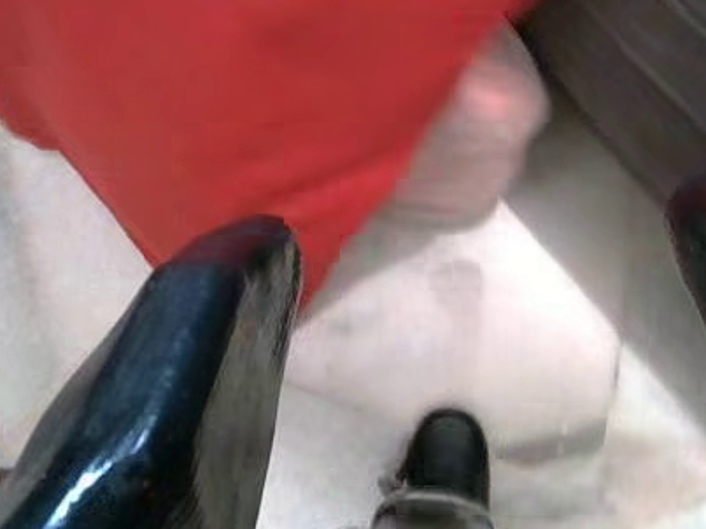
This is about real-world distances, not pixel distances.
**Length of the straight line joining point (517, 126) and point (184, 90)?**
18.1 cm

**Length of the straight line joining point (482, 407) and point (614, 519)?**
14.7 cm

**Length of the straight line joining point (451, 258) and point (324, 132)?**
38.9 cm

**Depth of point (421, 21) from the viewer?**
20.3 cm

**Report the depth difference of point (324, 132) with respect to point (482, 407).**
-37.0 cm

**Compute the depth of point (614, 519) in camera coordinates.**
61.0 cm

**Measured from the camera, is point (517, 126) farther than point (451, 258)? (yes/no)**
no

